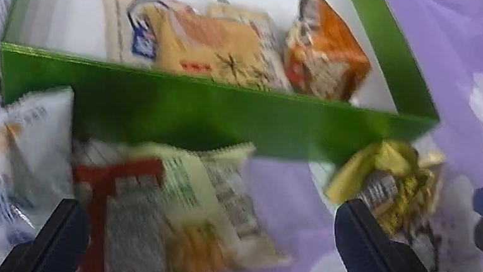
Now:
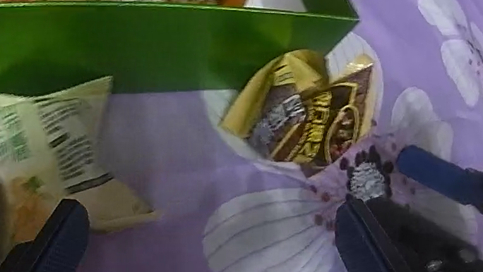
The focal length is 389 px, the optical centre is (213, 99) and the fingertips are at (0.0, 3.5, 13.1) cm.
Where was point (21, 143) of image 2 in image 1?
[189, 192]
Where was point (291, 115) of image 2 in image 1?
[388, 194]
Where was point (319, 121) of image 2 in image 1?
[405, 199]
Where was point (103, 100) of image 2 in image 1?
[245, 162]
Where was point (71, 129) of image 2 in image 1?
[236, 188]
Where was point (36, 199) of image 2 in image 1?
[209, 243]
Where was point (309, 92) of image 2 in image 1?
[400, 176]
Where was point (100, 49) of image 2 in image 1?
[251, 123]
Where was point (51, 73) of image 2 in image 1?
[210, 135]
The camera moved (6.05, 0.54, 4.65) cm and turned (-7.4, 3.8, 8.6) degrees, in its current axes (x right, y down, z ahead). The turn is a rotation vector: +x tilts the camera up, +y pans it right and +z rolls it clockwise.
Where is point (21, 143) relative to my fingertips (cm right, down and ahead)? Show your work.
Match in image 1: (189, 192)
Lens distortion: too large to triangulate
Depth ≈ 14.6 cm
Right of the camera ≈ -7.9 cm
Down from the camera ≈ 1.8 cm
From the fingertips = (right, down, depth) − fingertips = (-7.9, 1.8, 14.6) − (0.0, 3.5, 13.1) = (-7.9, -1.7, 1.5) cm
Between the fingers? no
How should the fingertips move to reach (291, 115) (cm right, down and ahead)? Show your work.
Match in image 1: (388, 194)
Lens distortion: too large to triangulate
Depth ≈ 18.2 cm
Right of the camera = (x − centre x) × depth / focal length = (291 − 213) × 18.2 / 389 = 3.6 cm
Down from the camera = (y − centre y) × depth / focal length = (115 − 99) × 18.2 / 389 = 0.7 cm
From the fingertips = (right, down, depth) − fingertips = (3.6, 0.7, 18.2) − (0.0, 3.5, 13.1) = (3.6, -2.8, 5.1) cm
Between the fingers? no
